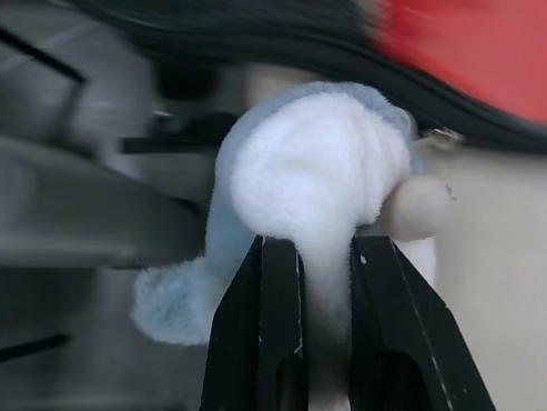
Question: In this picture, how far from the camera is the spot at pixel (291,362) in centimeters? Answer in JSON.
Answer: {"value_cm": 6.1}

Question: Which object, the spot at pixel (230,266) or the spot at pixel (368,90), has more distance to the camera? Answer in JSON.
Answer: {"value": "spot at pixel (368,90)"}

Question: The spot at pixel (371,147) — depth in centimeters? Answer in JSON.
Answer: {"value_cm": 9.3}

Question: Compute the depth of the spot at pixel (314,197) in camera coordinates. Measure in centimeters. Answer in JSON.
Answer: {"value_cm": 8.1}

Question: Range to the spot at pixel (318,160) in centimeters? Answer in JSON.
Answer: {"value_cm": 8.4}

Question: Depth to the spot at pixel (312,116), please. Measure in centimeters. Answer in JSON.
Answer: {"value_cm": 8.8}

